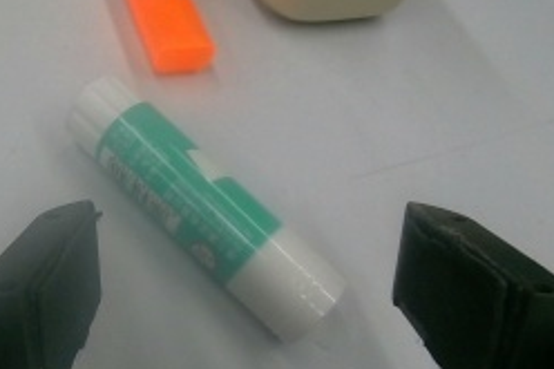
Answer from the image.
nearer the camera, the glue stick at (206,209) or the orange highlighter at (168,14) ... The glue stick.
the glue stick at (206,209) physical width ... 2.5 cm.
length estimate for the glue stick at (206,209) ... 9.6 cm.
